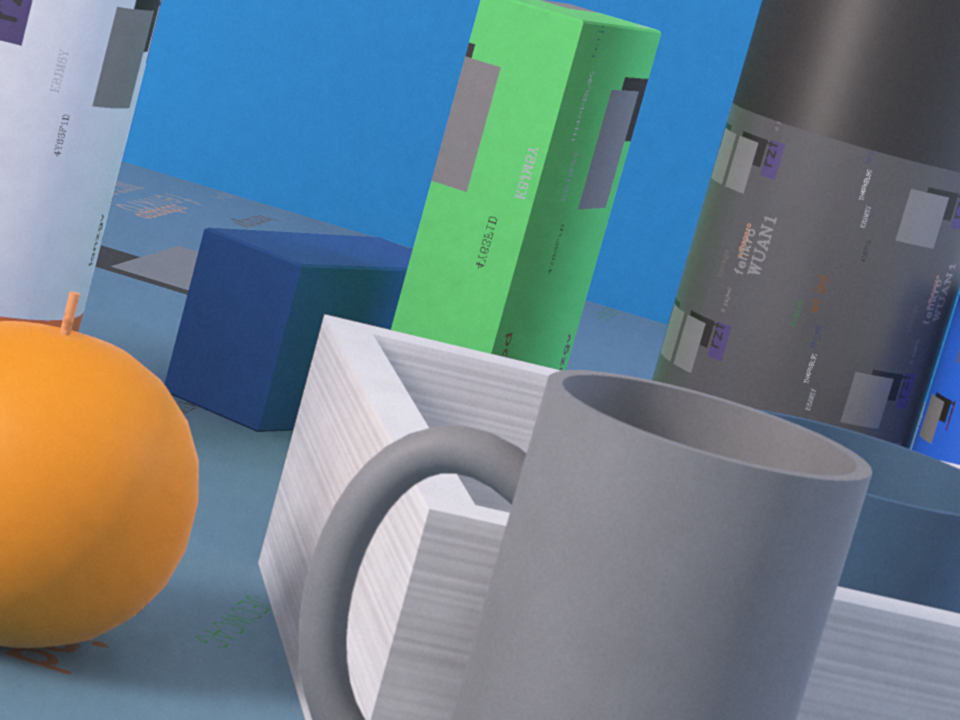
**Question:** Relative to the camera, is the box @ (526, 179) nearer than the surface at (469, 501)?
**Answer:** No

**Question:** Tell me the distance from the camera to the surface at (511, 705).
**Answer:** 0.532 m

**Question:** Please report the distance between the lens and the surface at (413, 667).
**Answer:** 0.592 m

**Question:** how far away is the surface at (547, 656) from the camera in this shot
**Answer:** 0.526 m

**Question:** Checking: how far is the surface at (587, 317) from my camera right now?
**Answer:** 1.406 m

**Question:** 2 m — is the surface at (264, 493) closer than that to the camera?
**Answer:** Yes

